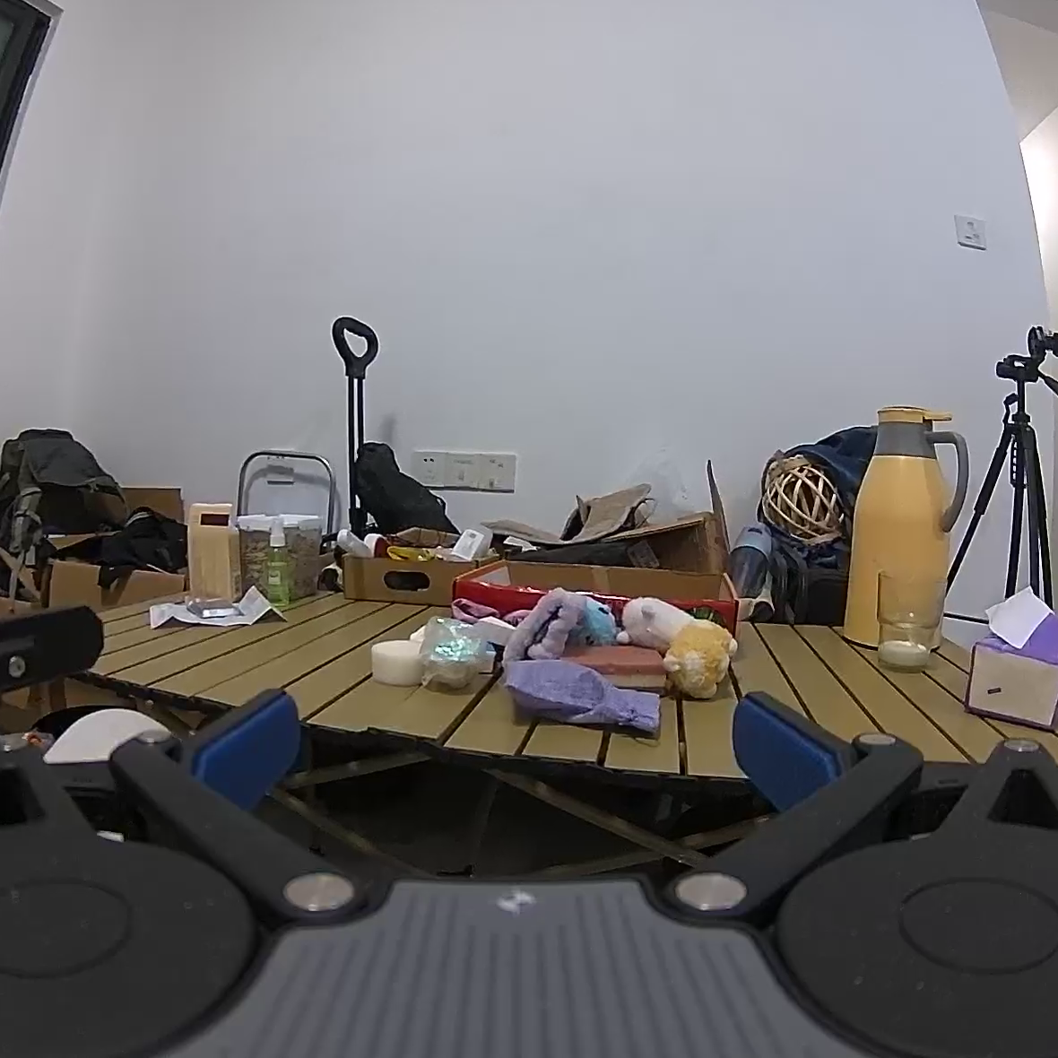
**What width must the gripper clear to close on the purple cloth at column 563, row 691? Round it.**
5cm.

**How long is it, the purple cloth at column 563, row 691? Round it.**
13cm.

**How far back from the lens is the yellow plush at column 698, row 659? Round it.**
57cm.

**What is the distance between the camera and the tissue box at column 1027, row 683? Round it.**
45cm.

**Find the real distance, not the image one, between the yellow plush at column 698, row 659 and the tissue box at column 1027, row 683. Round it.**
31cm.

